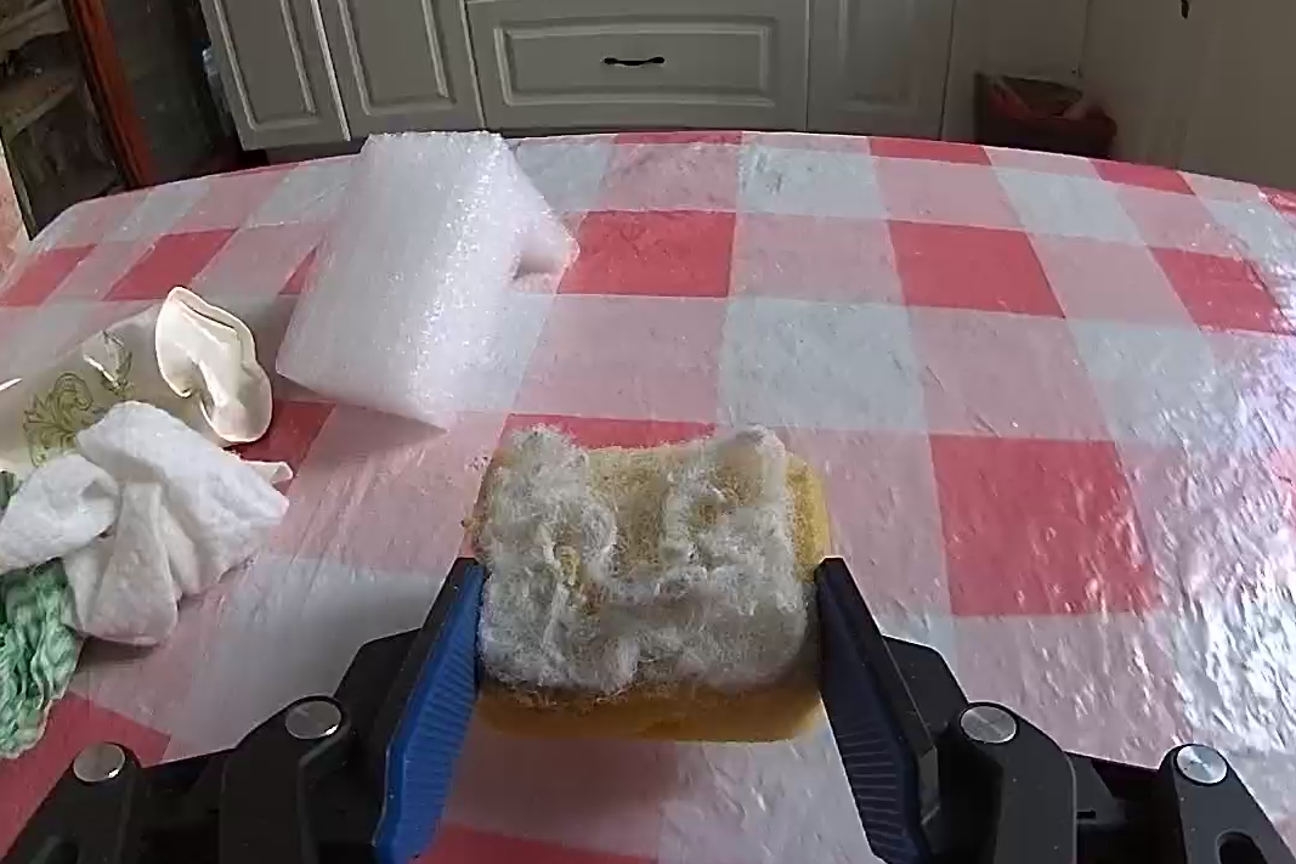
Width-wise, the worn yellow sponge comes in at 50 mm.
From where the picture was taken, the red-and-white checked cloth is about 200 mm away.
The red bin and the worn yellow sponge differ in depth, and the closer of them is the worn yellow sponge.
